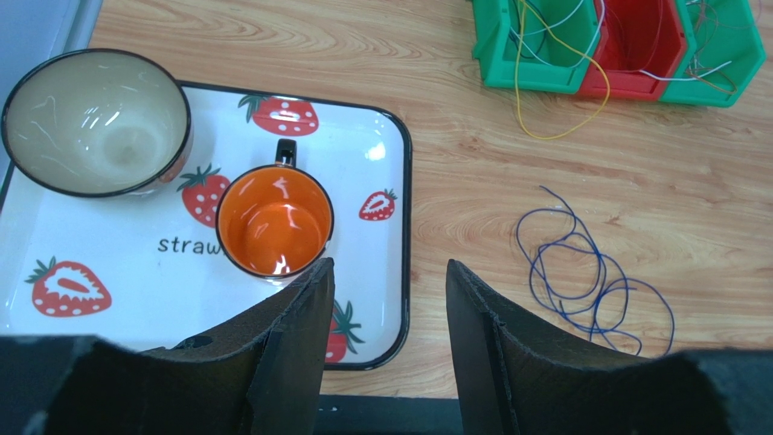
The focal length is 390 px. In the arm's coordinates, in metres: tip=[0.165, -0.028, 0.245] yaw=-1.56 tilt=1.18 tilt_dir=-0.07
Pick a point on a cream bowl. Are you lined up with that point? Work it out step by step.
Cream bowl: at (95, 122)
Going straight down, the gripper lands at: (340, 311)
Gap right in the image ≈ -0.224 m
Gap up in the image ≈ 0.151 m
Image right, in the arm's axes = (cos(yaw), sin(yaw)) = (cos(-1.56), sin(-1.56)) = (0.011, -1.000)
Image up, in the arm's axes = (-sin(yaw), cos(yaw)) = (1.000, 0.011)
Move = gap right × image right + gap up × image up = -0.224 × (0.011, -1.000) + 0.151 × (1.000, 0.011) = (0.149, 0.226) m
Goal = tip + move = (0.165, -0.028) + (0.149, 0.226) = (0.314, 0.198) m
Length of the move = √(0.149² + 0.226²) = 0.271 m
Lined up (within 0.02 m)? 0.271 ≥ 0.02, so no
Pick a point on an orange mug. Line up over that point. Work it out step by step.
Orange mug: at (272, 223)
Going straight down, the gripper lands at: (340, 311)
Gap right in the image ≈ -0.068 m
Gap up in the image ≈ 0.078 m
Image right, in the arm's axes = (cos(yaw), sin(yaw)) = (cos(-1.56), sin(-1.56)) = (0.011, -1.000)
Image up, in the arm's axes = (-sin(yaw), cos(yaw)) = (1.000, 0.011)
Move = gap right × image right + gap up × image up = -0.068 × (0.011, -1.000) + 0.078 × (1.000, 0.011) = (0.077, 0.069) m
Goal = tip + move = (0.165, -0.028) + (0.077, 0.069) = (0.242, 0.041) m
Length of the move = √(0.077² + 0.069²) = 0.103 m
Lined up to begin with (within 0.02 m)? 0.103 ≥ 0.02, so no
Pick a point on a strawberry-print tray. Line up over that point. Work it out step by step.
Strawberry-print tray: at (380, 163)
Going straight down, the gripper lands at: (340, 311)
Gap right in the image ≈ 0.035 m
Gap up in the image ≈ 0.155 m
Image right, in the arm's axes = (cos(yaw), sin(yaw)) = (cos(-1.56), sin(-1.56)) = (0.011, -1.000)
Image up, in the arm's axes = (-sin(yaw), cos(yaw)) = (1.000, 0.011)
Move = gap right × image right + gap up × image up = 0.035 × (0.011, -1.000) + 0.155 × (1.000, 0.011) = (0.155, -0.033) m
Goal = tip + move = (0.165, -0.028) + (0.155, -0.033) = (0.320, -0.061) m
Length of the move = √(0.155² + (-0.033)²) = 0.158 m
Lined up to begin with (within 0.02 m)? 0.158 ≥ 0.02, so no
